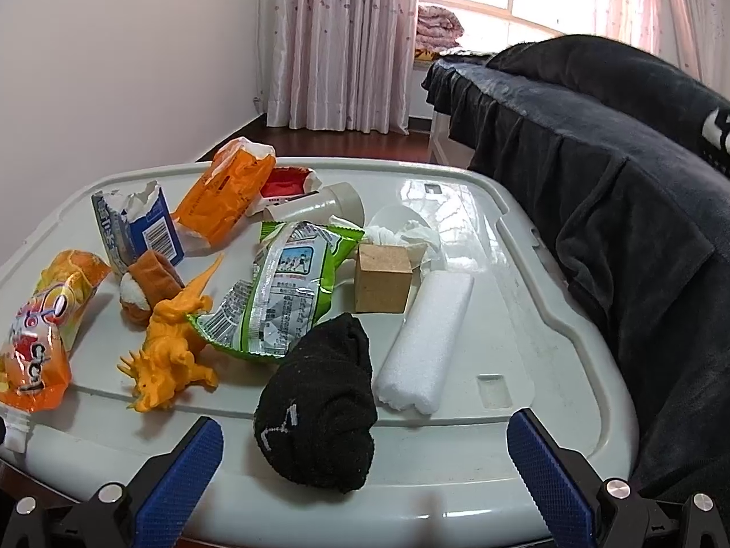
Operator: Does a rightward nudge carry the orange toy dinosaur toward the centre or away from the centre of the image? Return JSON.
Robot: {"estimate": "toward the centre"}
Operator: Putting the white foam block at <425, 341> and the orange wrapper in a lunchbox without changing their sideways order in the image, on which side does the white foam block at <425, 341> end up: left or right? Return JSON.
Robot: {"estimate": "right"}
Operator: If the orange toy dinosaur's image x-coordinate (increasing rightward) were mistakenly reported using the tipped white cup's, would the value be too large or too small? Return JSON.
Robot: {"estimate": "too large"}
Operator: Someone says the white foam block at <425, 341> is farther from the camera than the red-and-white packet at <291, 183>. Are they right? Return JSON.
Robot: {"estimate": "no"}
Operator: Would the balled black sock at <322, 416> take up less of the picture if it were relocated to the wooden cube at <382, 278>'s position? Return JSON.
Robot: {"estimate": "yes"}
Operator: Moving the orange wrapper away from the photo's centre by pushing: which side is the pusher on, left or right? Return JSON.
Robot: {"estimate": "right"}
